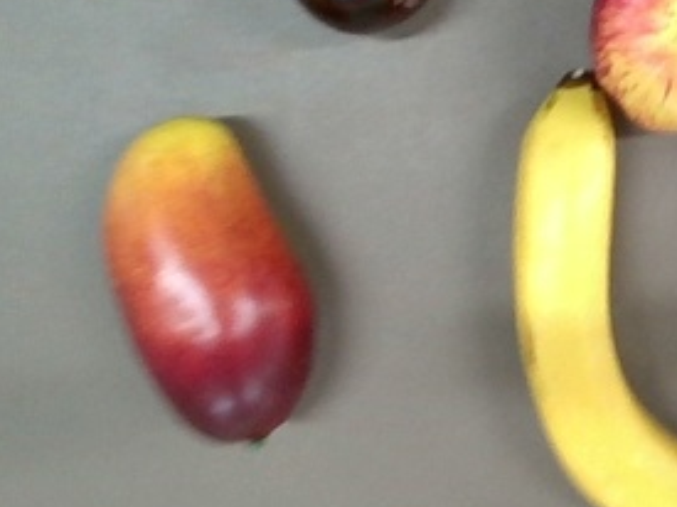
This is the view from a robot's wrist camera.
Relative to the camera, is the point at (414,402) farther off than the banana at pixel (582,338)? Answer yes or no.
yes

Less than 60cm between the lens and the point at (638,340)? Answer yes or no.
yes

Could you check which is nearer to the camera, the point at (624,13) or the point at (478,6)?
point at (624,13)

How far does the camera sit from the point at (304,131) in cm? Digits only.
38.6

How much distance separates the camera from the point at (269,35) in cm? Digits only.
38.3

